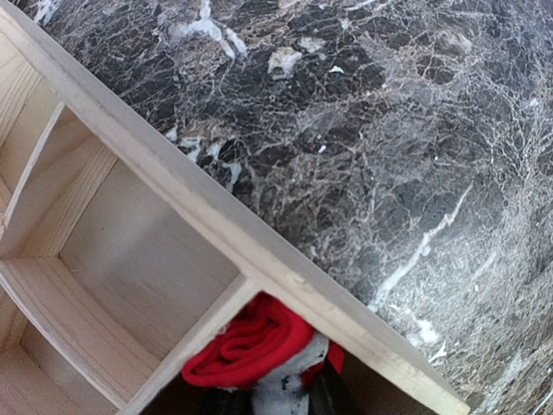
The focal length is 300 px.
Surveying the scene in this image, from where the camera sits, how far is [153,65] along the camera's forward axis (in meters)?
0.116

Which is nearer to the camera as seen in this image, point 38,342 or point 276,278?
point 276,278

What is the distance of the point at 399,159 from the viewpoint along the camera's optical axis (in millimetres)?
113

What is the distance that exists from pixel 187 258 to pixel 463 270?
0.394ft

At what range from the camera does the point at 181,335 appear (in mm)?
114

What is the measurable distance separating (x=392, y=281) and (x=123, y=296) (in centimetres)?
11.5

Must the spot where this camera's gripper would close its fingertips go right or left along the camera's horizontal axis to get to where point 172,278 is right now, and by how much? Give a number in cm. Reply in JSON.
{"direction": "left", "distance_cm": 4.2}

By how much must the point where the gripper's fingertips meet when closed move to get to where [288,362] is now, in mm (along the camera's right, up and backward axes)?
(2, 14, 25)

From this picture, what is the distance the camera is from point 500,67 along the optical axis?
0.109 m

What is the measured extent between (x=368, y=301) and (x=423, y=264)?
2.9cm

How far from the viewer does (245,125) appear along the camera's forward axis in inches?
4.54

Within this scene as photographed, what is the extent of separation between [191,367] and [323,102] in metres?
0.104

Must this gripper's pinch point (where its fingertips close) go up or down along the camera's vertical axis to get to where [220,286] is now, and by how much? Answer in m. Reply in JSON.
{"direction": "up", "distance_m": 0.021}

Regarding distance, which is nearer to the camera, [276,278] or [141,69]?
[276,278]

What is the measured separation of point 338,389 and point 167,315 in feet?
0.258

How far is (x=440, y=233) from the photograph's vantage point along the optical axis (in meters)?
0.113

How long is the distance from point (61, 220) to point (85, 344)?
2.07 inches

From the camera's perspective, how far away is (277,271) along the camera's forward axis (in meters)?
0.063

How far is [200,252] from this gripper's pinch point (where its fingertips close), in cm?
5.1

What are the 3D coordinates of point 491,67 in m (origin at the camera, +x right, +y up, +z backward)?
(0.112, 0.071, -0.109)

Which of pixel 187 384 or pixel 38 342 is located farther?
pixel 38 342

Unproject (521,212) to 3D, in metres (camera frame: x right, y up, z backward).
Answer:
(0.125, -0.002, -0.110)

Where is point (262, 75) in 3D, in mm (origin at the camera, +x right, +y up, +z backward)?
(-3, 55, -115)

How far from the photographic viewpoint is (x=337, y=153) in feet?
0.374

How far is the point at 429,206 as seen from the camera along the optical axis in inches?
4.43
